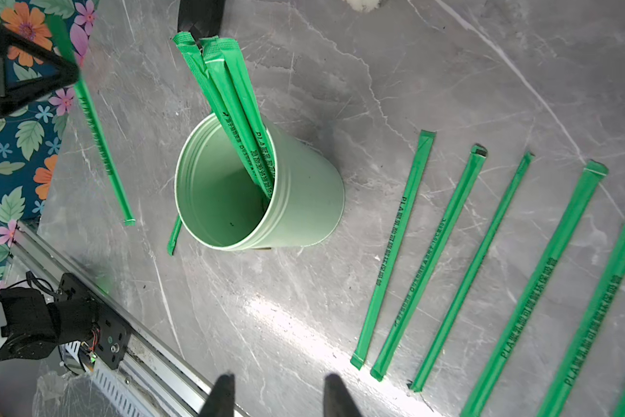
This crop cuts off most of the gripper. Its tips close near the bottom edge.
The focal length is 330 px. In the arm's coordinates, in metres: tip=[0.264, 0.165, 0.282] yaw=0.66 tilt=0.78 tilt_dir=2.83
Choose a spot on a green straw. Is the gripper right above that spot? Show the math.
Green straw: at (594, 171)
Going straight down, the gripper lands at: (400, 301)
Gap right in the picture ≈ 0.155 m
Gap up in the picture ≈ 0.105 m
Picture right, in the arm's axes = (cos(yaw), sin(yaw)) = (cos(0.66), sin(0.66)) = (0.790, 0.613)
Picture up, in the arm's axes = (-sin(yaw), cos(yaw)) = (-0.613, 0.790)
Move = gap right · picture right + gap up · picture up = 0.155 · (0.790, 0.613) + 0.105 · (-0.613, 0.790) = (0.058, 0.178) m
Target = tip + move = (0.264, 0.165) + (0.058, 0.178) = (0.322, 0.343) m
Length of the move = √(0.058² + 0.178²) = 0.187 m
Lined up (within 0.02 m)? 0.187 ≥ 0.02, so no
